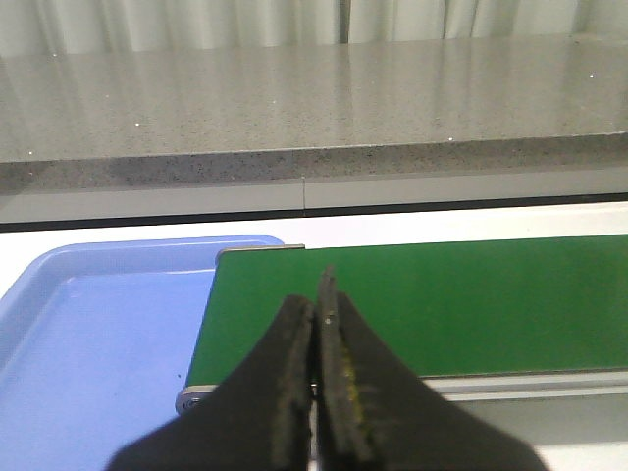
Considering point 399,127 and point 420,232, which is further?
point 399,127

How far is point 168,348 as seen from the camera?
424mm

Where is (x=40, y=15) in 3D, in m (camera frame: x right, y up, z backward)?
(-0.572, 0.414, -1.011)

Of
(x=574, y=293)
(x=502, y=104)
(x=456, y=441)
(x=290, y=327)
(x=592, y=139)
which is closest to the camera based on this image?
(x=456, y=441)

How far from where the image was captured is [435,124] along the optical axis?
0.619 m

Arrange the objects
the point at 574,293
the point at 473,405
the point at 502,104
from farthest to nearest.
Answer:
the point at 502,104
the point at 574,293
the point at 473,405

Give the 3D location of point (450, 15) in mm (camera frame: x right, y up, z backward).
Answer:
(298, 435, -1062)

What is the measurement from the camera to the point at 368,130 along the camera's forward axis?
2.003 feet

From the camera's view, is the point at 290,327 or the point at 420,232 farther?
the point at 420,232

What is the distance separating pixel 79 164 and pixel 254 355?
1.829 feet

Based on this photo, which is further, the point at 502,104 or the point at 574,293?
the point at 502,104

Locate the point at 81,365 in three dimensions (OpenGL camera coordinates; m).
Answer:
(-0.197, -0.128, -0.410)

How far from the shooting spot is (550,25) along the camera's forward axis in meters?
1.086

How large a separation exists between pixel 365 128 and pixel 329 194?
99 mm

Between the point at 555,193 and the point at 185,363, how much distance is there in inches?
18.79

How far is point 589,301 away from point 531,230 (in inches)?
8.40

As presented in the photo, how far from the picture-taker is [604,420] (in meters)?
0.339

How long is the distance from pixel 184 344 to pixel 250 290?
93 mm

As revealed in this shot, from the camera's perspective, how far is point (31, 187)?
22.85 inches

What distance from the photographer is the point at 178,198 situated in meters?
0.595

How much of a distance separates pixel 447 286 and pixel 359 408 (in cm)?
33.1

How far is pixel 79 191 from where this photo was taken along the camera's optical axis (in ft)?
1.919

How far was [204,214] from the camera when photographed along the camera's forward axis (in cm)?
60.8
